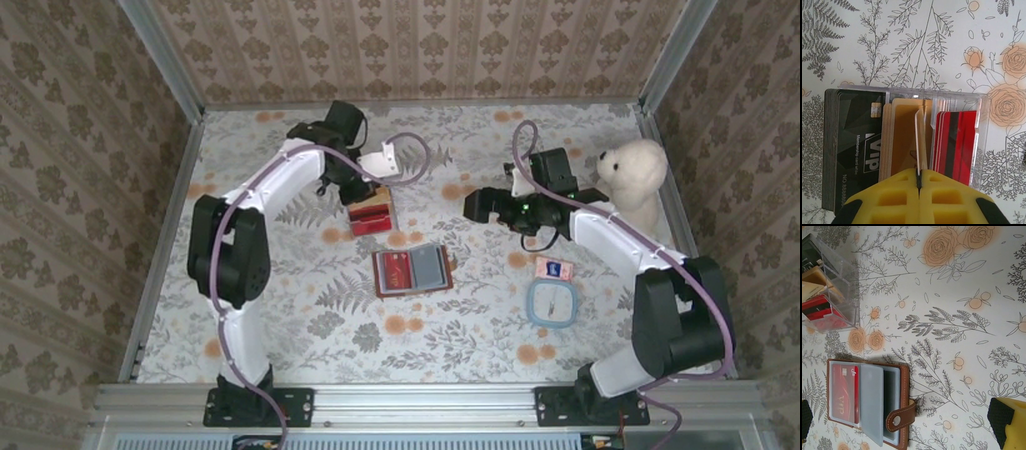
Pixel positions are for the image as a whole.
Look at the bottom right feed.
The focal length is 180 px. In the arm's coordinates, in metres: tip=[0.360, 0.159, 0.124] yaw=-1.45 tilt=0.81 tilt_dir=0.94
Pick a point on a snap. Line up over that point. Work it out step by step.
Snap: pixel (897, 420)
Spot straight below the gripper: (967, 379)
Gap right in the picture ≈ -0.061 m
Gap up in the picture ≈ -0.042 m
Picture right, in the arm's axes = (cos(yaw), sin(yaw)) = (cos(-1.45), sin(-1.45)) = (0.121, -0.993)
Picture up, in the arm's axes = (-sin(yaw), cos(yaw)) = (0.993, 0.121)
Move = gap right × picture right + gap up × picture up = -0.061 × (0.121, -0.993) + (-0.042) × (0.993, 0.121) = (-0.049, 0.055) m
New position = tip + move = (0.360, 0.159) + (-0.049, 0.055) = (0.311, 0.214) m
Length of the move = √((-0.049)² + 0.055²) = 0.074 m
Lined up before moving (within 0.02 m)? 0.074 ≥ 0.02, so no
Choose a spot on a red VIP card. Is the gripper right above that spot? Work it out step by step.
Red VIP card: pixel (844, 391)
Spot straight below the gripper: (967, 379)
Gap right in the picture ≈ -0.181 m
Gap up in the picture ≈ -0.030 m
Picture right, in the arm's axes = (cos(yaw), sin(yaw)) = (cos(-1.45), sin(-1.45)) = (0.121, -0.993)
Picture up, in the arm's axes = (-sin(yaw), cos(yaw)) = (0.993, 0.121)
Move = gap right × picture right + gap up × picture up = -0.181 × (0.121, -0.993) + (-0.030) × (0.993, 0.121) = (-0.052, 0.176) m
New position = tip + move = (0.360, 0.159) + (-0.052, 0.176) = (0.308, 0.335) m
Length of the move = √((-0.052)² + 0.176²) = 0.184 m
Lined up (within 0.02 m)? 0.184 ≥ 0.02, so no
